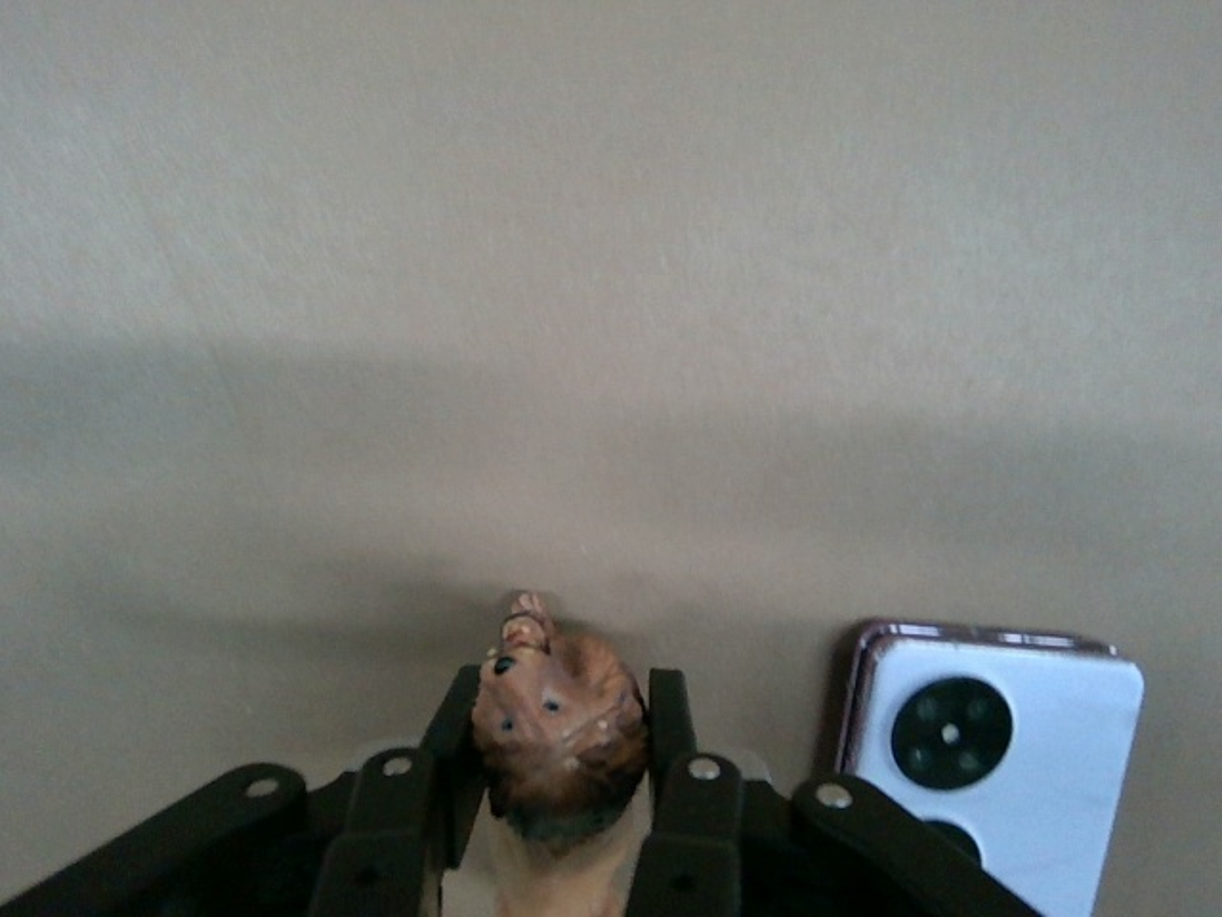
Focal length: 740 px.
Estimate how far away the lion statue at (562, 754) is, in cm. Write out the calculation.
True size ≈ 2.9 cm
Edge pixels: (481, 758), (649, 750)
Apparent size = √((649 - 481)² + (758 - 750)²) = 168 px
Depth = focal length · true size / apparent size = 740 · 2.9 / 168 = 12.8 cm
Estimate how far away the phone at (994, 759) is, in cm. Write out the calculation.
True size ≈ 7.4 cm
Edge pixels: (838, 723), (1121, 789)
Apparent size = √((1121 - 838)² + (789 - 723)²) = 291 px
Depth = focal length · true size / apparent size = 740 · 7.4 / 291 = 18.8 cm
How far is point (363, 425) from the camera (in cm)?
17.9
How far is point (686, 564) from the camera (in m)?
0.19
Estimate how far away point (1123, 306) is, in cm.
18.6
